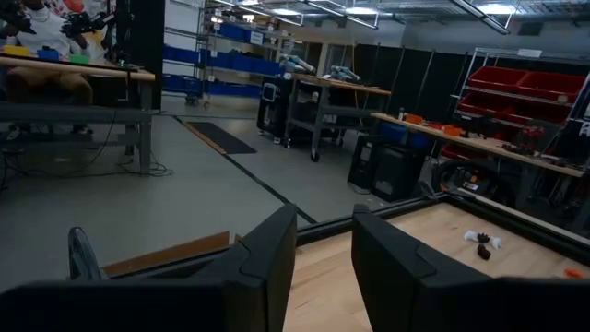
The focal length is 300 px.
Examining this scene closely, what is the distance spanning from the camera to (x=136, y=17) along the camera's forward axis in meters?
3.238

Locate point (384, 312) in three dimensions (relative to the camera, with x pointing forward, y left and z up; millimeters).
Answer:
(73, -22, -35)

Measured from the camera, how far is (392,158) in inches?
117.69

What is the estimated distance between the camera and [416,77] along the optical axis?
447.5 centimetres

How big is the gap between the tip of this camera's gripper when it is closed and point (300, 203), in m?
2.515

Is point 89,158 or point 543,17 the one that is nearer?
point 89,158

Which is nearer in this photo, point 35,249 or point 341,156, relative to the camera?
point 35,249

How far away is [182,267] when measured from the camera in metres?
0.334

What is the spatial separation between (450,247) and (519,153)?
2.495 metres

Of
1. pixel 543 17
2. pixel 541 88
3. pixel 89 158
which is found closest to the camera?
pixel 89 158

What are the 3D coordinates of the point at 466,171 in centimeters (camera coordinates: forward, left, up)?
(240.8, -137.3, -2.5)

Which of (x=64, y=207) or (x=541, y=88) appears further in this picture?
(x=541, y=88)

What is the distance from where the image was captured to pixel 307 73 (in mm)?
4312

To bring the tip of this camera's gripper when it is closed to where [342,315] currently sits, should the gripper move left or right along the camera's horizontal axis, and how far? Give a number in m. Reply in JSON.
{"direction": "right", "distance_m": 0.041}

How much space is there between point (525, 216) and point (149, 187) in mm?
2382

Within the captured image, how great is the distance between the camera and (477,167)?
2.350m

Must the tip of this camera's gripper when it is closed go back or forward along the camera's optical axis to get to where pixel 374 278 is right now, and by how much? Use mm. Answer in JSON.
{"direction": "back", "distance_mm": 30}

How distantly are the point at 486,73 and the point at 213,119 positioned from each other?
4.037 metres

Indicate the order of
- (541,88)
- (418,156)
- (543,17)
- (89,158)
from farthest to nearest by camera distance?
(543,17)
(541,88)
(418,156)
(89,158)

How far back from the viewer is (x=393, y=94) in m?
4.726

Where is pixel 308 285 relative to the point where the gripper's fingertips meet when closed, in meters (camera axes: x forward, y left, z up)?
(0.258, -0.004, -0.125)

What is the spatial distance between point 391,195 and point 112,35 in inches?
118.17

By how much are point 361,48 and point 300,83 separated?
166.6 centimetres

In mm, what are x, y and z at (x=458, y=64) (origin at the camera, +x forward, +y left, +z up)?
(4051, -2214, 1434)

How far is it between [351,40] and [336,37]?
0.288m

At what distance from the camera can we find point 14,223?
5.378 ft

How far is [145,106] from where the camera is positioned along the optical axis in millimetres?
2374
